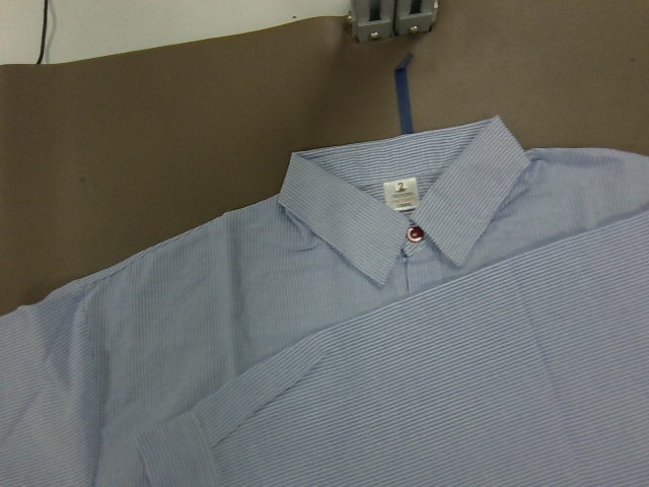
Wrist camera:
Operator: depth of the spot at x=469, y=389
(Unit: inches) Leave out the unit.
Robot: 13
Operator: What is the distance between the spot at x=615, y=222 and the spot at x=377, y=251, measured point to point, in inches? Leave out the unit.
Robot: 7
Operator: Estimate how far from the lens the spot at x=377, y=251 is. (Unit: inches) Leave out the unit.
Robot: 14
Operator: Find out if the spot at x=206, y=327 is farther than 34 inches from the camera
Robot: No.
Operator: the spot at x=48, y=450 vs the spot at x=27, y=145, which is further away
Robot: spot at x=27, y=145
Operator: what depth is the spot at x=328, y=156 at
(Unit: inches) Leave out the unit.
Robot: 15
